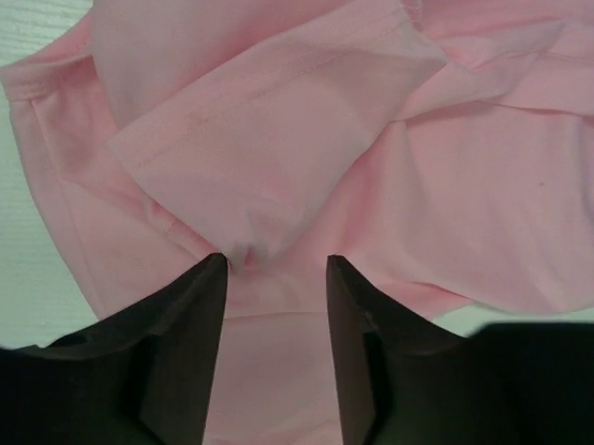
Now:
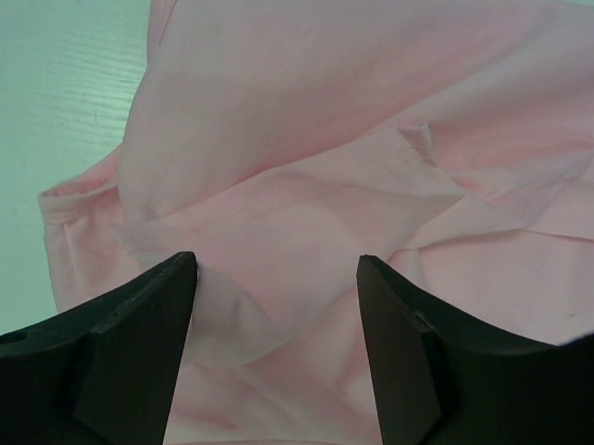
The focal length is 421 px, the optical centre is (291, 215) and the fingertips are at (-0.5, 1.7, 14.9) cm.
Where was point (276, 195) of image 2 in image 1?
[276, 68]
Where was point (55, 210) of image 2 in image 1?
[20, 82]
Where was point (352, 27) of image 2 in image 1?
out of view
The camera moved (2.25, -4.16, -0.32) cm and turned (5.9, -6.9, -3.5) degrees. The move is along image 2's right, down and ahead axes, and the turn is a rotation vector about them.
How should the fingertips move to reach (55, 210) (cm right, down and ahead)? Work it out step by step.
In image 1: (20, 82)
Lens distortion: small
Without the rotation = (20, 82) rotated by (-5.9, 6.9, 3.5) degrees = (99, 122)
Shift in y = 122 − 210 = -88 px
Pixels from centre = 122 − 215 = -93 px
Depth = (focal length × move down − pixels from centre × move ahead) ÷ shift = (421 × (-4.16) − (-93) × (-0.32)) ÷ (-88) = (-1751.36 − 29.76) ÷ (-88) = -1781.12 ÷ (-88) = 20.2 cm
Right of the camera ≈ -11.5 cm
Down from the camera ≈ -0.2 cm
From the fingertips = (right, down, depth) − fingertips = (-11.5, -0.2, 20.2) − (-0.5, 1.7, 14.9) = (-11.0, -1.9, 5.3) cm
Between the fingers? no
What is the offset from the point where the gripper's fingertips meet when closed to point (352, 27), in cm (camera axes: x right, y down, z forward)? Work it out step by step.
In image 1: out of view, so can't triangulate
Depth by eye ≈ 21.0 cm
Right of the camera = (x − centre x) × depth ÷ focal length = (352 − 291) × 21.0 ÷ 421 = 3.0 cm
Down from the camera = (y − centre y) × depth ÷ focal length = (27 − 215) × 21.0 ÷ 421 = -9.4 cm
From the fingertips = (right, down, depth) − fingertips = (3.0, -9.4, 21.0) − (-0.5, 1.7, 14.9) = (3.5, -11.1, 6.1) cm
Between the fingers? no
